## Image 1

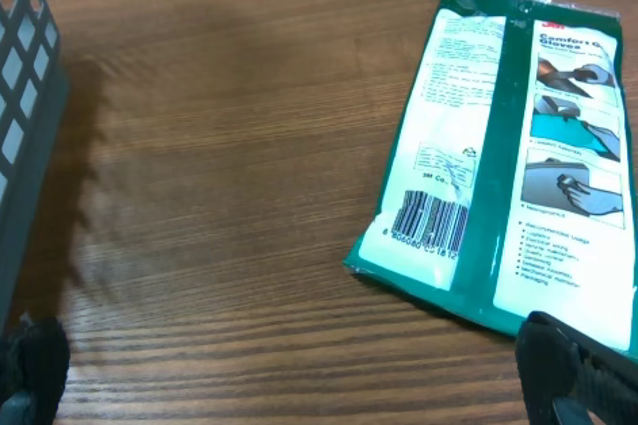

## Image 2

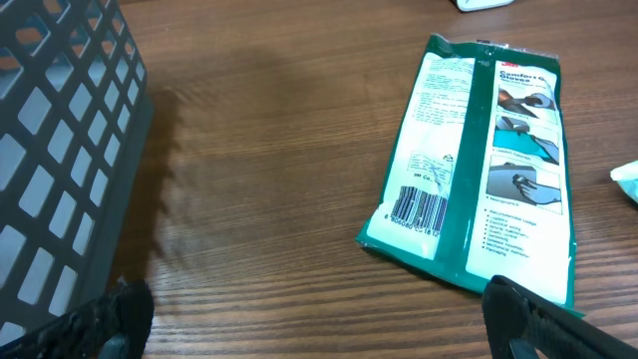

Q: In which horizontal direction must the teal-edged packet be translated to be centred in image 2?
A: left
